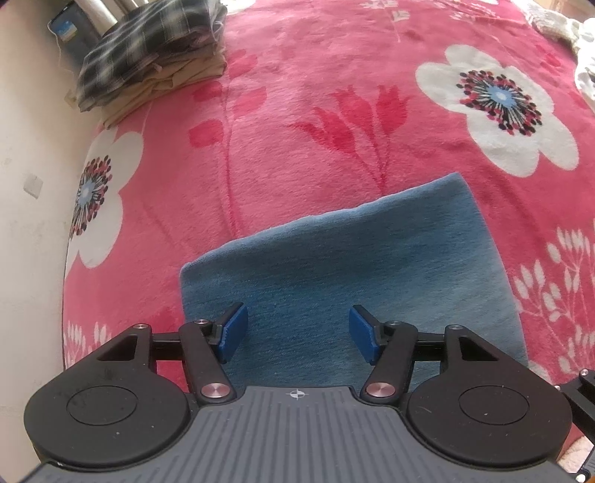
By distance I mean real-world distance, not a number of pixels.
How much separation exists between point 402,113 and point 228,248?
0.219m

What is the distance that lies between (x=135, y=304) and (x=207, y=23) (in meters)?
0.343

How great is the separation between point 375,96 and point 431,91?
0.069 metres

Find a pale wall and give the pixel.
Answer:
[30, 186]

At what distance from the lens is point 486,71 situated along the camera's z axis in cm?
25.8

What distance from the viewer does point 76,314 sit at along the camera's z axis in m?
0.251

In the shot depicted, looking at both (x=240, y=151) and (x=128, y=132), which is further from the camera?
(x=128, y=132)

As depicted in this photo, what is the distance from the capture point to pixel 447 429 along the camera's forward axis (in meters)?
0.042

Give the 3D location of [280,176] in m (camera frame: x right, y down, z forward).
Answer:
(-0.017, -0.061, 0.246)

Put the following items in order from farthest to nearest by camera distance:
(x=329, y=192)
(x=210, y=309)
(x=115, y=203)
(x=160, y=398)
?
(x=115, y=203)
(x=329, y=192)
(x=210, y=309)
(x=160, y=398)

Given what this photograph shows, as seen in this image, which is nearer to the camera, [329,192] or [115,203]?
[329,192]

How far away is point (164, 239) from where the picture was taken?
246mm

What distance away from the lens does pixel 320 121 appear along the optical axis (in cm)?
26.4

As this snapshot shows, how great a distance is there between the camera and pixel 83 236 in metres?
0.282

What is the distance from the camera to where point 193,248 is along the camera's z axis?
0.236 m

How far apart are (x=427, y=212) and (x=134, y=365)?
18.1 cm

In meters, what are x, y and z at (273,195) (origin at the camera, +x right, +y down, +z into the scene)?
(-0.022, -0.042, 0.240)

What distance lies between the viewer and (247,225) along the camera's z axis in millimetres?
234
